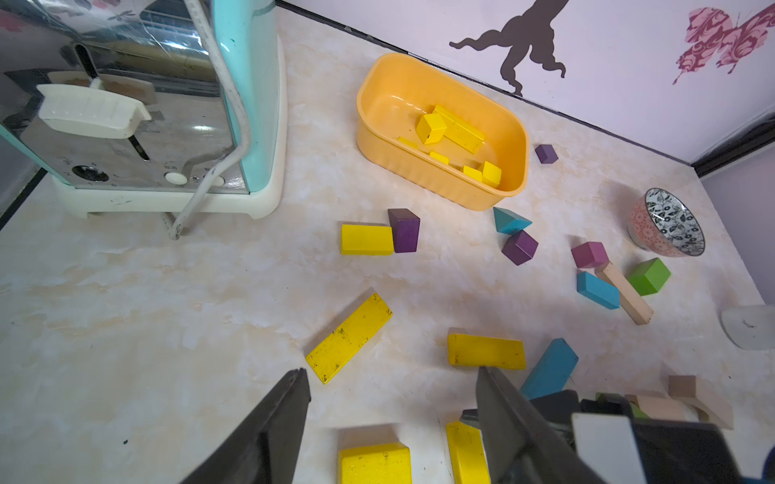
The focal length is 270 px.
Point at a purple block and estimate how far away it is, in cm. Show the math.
Location: (520, 246)
Edges: (510, 259), (530, 237)
Size in the image = sqrt((530 - 510)**2 + (259 - 237)**2) = 30 px
Real size ~ 3.8 cm
Depth = focal length * real size / size in the image = 270 * 3.8 / 30 = 34.2 cm
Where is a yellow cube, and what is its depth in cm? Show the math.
Location: (378, 464)
Edges: (338, 463), (410, 463)
Size in the image = 410 - 338 = 72 px
Real size ~ 6.0 cm
Depth = focal length * real size / size in the image = 270 * 6.0 / 72 = 22.5 cm
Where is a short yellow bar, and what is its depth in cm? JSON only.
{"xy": [472, 350], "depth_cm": 29.5}
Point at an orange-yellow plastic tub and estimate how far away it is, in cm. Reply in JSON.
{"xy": [405, 86], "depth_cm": 42.1}
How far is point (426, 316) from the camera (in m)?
0.311
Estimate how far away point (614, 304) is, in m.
0.386
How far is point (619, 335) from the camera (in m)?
0.384
